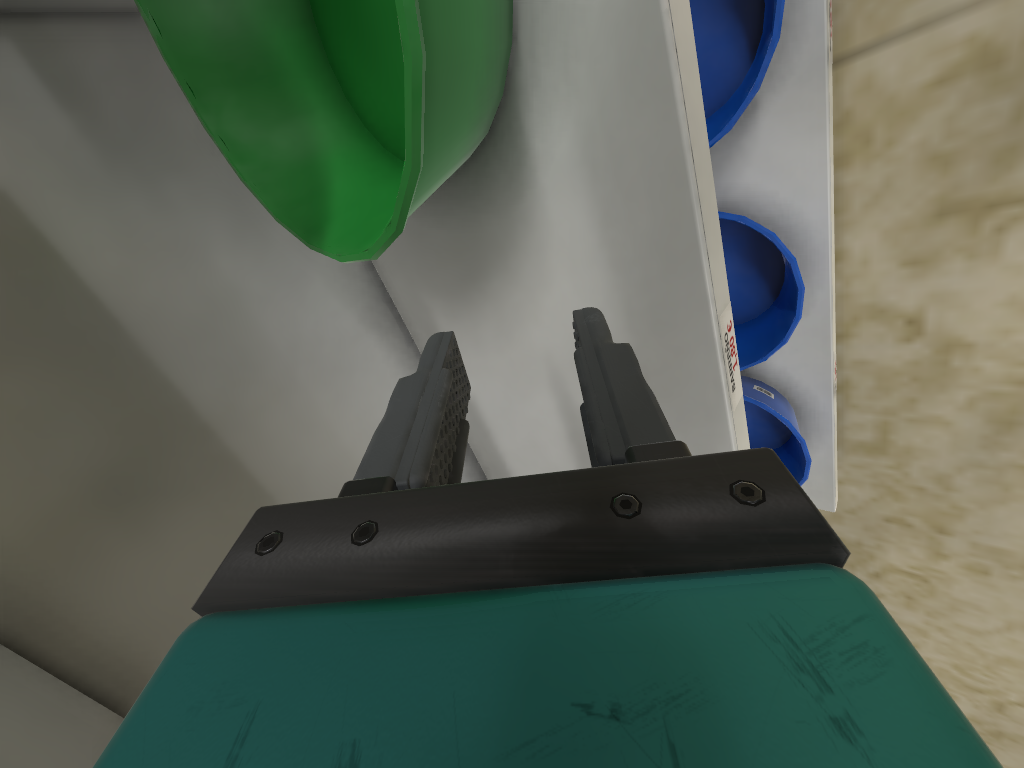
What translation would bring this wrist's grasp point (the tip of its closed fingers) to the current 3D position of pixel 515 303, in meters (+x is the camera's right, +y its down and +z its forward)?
(0.000, -0.055, 0.172)

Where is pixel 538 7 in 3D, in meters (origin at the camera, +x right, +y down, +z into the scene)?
(0.013, -0.190, 0.194)

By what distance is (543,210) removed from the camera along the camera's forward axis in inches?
10.15

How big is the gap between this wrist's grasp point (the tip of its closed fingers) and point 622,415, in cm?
7.1

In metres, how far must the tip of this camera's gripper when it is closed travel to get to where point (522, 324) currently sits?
0.185

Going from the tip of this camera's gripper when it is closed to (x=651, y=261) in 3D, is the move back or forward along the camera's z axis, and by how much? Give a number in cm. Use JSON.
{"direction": "forward", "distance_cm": 7.8}

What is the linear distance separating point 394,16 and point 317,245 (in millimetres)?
152

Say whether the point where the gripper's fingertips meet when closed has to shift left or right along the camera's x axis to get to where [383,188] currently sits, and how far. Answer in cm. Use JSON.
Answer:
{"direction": "left", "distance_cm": 10.1}

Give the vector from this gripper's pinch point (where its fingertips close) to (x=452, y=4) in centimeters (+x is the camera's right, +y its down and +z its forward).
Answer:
(-2.7, -14.1, 0.3)

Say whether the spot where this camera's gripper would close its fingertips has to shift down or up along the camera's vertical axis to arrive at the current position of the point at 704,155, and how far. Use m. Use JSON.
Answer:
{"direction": "up", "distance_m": 0.106}

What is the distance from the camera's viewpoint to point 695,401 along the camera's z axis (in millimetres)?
267

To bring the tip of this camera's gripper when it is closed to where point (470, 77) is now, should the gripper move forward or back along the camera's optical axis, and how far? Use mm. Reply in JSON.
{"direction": "forward", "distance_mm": 34}

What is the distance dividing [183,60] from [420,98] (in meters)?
0.241

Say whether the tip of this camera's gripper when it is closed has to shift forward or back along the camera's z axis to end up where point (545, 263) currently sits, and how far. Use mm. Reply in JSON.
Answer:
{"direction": "forward", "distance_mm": 129}

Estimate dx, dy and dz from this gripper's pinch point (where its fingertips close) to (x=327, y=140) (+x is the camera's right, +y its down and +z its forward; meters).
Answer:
(-0.149, -0.181, 0.153)

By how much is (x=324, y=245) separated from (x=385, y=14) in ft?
0.494

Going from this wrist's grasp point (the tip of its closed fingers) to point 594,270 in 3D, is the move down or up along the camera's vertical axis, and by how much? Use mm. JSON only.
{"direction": "up", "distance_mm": 64}

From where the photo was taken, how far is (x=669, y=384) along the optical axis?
27.3 centimetres

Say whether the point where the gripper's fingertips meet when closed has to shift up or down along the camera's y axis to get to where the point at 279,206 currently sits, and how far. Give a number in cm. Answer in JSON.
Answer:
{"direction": "up", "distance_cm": 12.0}

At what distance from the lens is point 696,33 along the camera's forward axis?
484 millimetres
